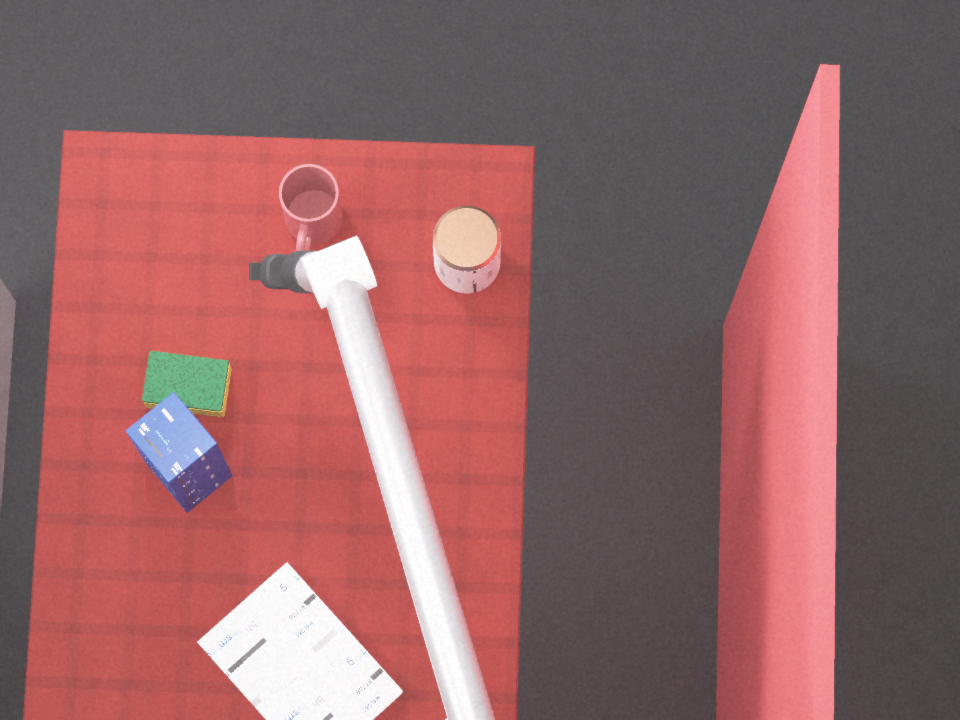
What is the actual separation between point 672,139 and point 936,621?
0.793 m

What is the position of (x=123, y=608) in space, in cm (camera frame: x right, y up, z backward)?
(-38.9, -27.1, -315.0)

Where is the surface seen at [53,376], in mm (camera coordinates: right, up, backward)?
(-474, -18, -3204)

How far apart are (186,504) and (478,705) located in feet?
1.757

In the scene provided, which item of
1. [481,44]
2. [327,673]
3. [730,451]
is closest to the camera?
[327,673]

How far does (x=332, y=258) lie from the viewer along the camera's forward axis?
288.9 cm

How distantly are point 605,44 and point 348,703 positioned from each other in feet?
4.733

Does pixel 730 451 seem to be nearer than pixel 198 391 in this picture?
No

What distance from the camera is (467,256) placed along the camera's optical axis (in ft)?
10.237

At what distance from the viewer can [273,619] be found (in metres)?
3.130

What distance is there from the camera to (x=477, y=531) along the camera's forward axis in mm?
3168

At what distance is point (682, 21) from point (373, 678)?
4.826 ft

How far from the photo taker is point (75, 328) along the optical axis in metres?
3.216

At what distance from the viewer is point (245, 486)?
317.8 cm

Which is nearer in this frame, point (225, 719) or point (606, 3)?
point (225, 719)

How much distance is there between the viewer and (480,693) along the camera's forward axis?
274.1cm

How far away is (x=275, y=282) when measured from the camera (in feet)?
9.868
